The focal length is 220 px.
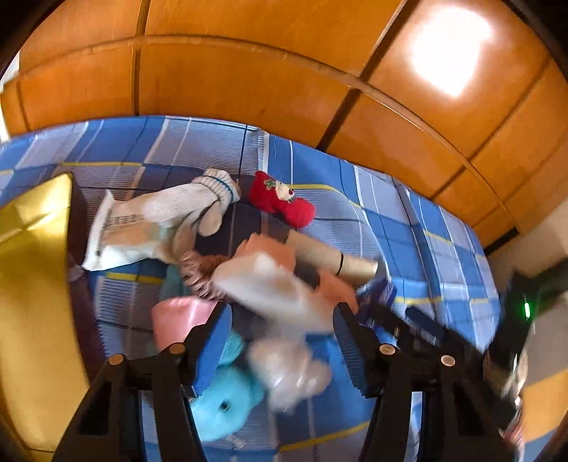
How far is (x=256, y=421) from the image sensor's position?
0.15 meters

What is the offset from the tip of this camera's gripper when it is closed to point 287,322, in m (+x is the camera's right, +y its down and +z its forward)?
(0.004, 0.026, 0.043)

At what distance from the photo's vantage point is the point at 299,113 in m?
0.34

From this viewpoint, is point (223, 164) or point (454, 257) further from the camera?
point (454, 257)

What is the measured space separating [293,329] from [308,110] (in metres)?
0.35

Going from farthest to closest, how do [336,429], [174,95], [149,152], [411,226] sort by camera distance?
[411,226] → [174,95] → [149,152] → [336,429]

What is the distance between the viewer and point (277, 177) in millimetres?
303

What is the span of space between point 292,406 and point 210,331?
14.1 centimetres

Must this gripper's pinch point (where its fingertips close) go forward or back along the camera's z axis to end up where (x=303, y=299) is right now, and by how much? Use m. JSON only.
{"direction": "forward", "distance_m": 0.023}

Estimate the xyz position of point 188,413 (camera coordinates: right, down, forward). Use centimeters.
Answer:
(-2.7, 4.8, 4.6)

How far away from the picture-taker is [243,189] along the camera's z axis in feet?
0.89

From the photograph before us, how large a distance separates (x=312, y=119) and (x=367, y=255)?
0.859 feet

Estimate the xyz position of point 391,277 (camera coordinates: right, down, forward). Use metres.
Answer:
(0.152, 0.040, 0.276)

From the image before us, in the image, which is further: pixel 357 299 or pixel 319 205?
pixel 319 205

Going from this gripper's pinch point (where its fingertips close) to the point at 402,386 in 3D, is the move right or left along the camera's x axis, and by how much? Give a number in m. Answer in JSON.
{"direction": "right", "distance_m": 0.040}

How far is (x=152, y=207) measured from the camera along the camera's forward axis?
15.1 centimetres

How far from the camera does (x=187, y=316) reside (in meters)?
0.14

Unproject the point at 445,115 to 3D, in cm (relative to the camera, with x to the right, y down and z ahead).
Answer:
(34.2, -27.9, 29.7)

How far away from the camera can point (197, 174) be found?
25.8cm

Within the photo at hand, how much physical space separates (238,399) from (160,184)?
244 mm

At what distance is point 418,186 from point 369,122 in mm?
258

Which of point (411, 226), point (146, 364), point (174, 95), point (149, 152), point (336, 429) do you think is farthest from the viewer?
point (411, 226)

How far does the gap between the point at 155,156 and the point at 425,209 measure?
0.56 meters

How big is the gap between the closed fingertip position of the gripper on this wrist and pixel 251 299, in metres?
0.04

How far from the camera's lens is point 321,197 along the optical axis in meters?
0.30

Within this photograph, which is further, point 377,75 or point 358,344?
point 377,75

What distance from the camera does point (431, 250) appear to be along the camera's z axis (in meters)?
0.38
